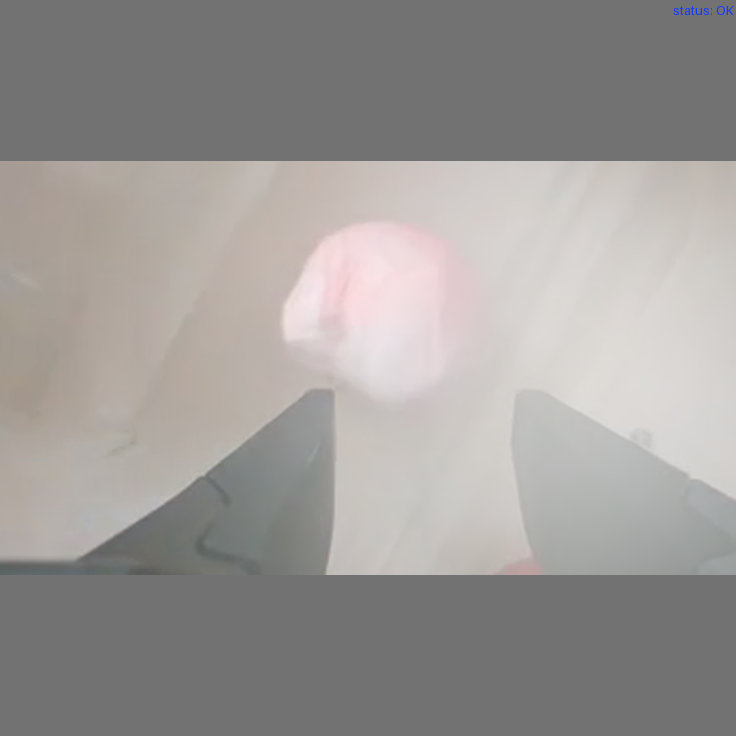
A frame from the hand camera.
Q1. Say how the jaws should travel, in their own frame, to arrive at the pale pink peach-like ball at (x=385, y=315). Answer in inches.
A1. 0.3 left, 0.5 up, 0.7 forward

